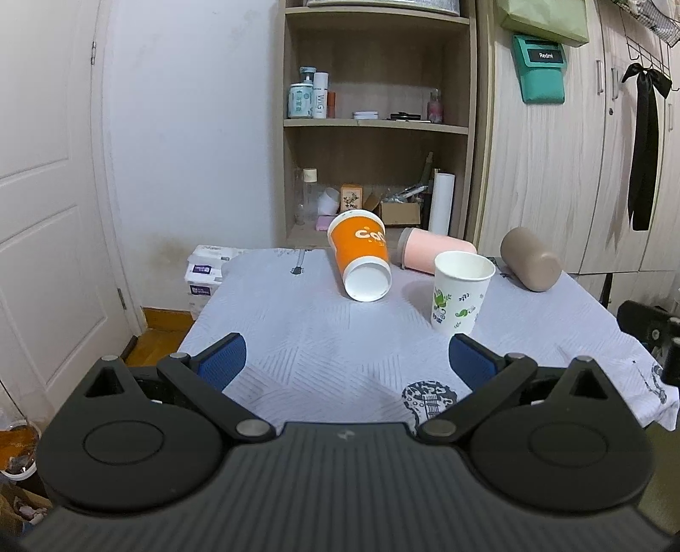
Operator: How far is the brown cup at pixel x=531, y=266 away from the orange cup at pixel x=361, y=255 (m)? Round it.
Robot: 0.27 metres
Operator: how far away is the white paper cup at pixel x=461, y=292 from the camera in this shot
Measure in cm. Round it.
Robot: 32 centimetres
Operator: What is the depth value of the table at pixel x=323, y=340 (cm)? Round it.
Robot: 34 centimetres
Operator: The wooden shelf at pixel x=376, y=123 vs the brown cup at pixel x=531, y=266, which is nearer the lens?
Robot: The brown cup
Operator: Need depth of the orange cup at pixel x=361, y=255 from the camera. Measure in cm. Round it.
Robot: 41 centimetres
